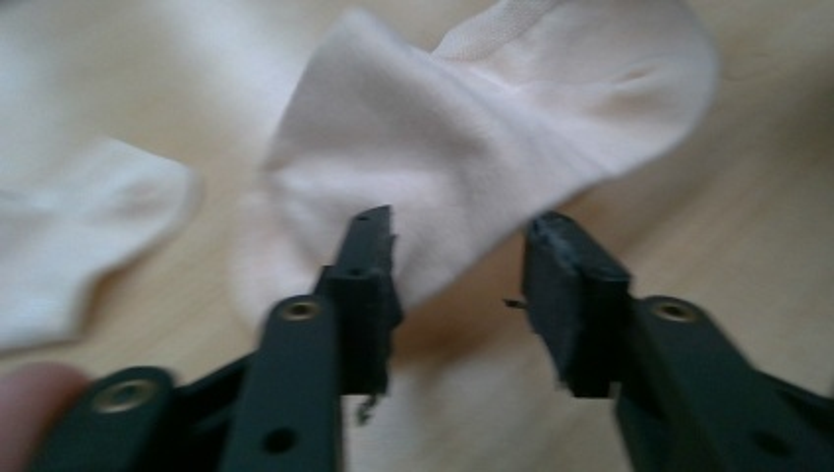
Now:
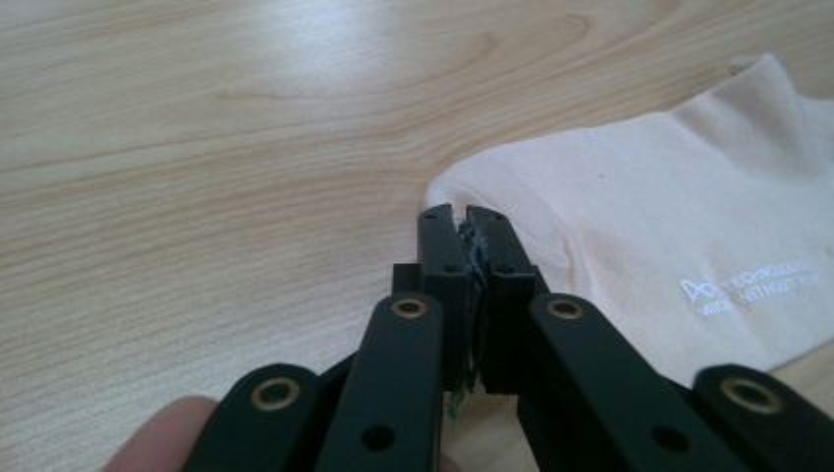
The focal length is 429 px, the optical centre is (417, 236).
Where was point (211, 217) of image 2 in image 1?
[55, 176]
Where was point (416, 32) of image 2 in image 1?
[178, 61]
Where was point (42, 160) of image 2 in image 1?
out of view
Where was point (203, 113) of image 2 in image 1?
[56, 136]
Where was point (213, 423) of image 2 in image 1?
on the gripper
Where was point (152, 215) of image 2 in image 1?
[26, 185]
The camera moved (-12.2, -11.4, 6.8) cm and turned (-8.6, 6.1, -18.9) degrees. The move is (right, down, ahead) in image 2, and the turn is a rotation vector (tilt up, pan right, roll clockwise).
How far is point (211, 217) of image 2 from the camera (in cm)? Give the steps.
Match in image 1: (55, 176)
Lens distortion: small
With the camera's turn undone = (55, 176) rotated by (8.6, -6.1, 18.9) degrees = (3, -44)
Parallax in y = -44 - 217 = -261 px
Pixels from centre = -44 - 236 = -280 px
Depth = (focal length × move down - pixels from centre × move ahead) / parallax = (429 × (-11.4) - (-280) × 6.8) / (-261) = (-4890.6 - (-1904)) / (-261) = -2986.6 / (-261) = 11.4 cm
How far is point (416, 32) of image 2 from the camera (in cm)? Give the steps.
Match in image 1: (178, 61)
Lens distortion: small
With the camera's turn undone = (178, 61) rotated by (8.6, -6.1, 18.9) degrees = (183, -124)
Parallax in x = 183 - 416 = -233 px
Pixels from centre = 183 - 417 = -234 px
Depth = (focal length × move right - pixels from centre × move ahead) / parallax = (429 × (-12.2) - (-234) × 6.8) / (-233) = (-5233.8 - (-1591.2)) / (-233) = -3642.6 / (-233) = 15.6 cm
